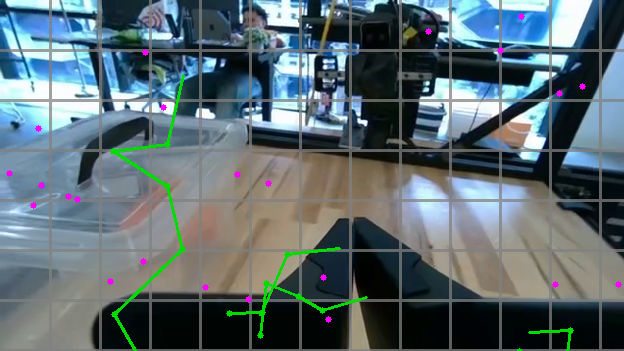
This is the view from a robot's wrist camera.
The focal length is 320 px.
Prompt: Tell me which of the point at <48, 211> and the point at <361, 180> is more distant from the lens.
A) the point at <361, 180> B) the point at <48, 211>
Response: A

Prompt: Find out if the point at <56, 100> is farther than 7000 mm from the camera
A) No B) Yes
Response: A

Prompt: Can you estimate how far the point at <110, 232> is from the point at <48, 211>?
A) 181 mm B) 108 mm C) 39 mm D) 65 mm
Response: D

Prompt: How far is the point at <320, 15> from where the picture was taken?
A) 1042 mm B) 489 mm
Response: A

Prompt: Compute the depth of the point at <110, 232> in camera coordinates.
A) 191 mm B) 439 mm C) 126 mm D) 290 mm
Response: A

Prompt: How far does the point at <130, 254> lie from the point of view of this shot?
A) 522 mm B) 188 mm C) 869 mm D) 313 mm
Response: B

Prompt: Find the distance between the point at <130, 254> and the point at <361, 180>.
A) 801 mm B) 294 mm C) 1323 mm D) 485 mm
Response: D

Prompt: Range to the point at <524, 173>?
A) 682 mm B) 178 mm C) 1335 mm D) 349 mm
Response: A

